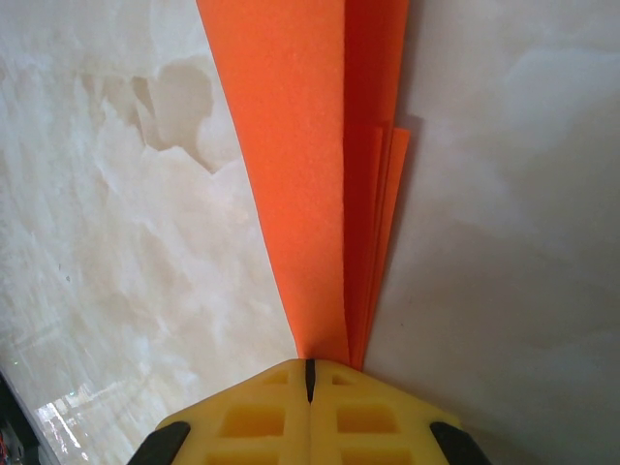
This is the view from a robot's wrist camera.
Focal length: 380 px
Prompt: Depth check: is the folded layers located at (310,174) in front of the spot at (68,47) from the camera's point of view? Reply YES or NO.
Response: YES.

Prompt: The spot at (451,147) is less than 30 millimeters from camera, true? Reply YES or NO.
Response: NO.

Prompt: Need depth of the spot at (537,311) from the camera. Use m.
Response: 0.062

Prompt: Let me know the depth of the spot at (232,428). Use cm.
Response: 7.0

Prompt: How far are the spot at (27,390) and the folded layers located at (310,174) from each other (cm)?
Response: 33.8

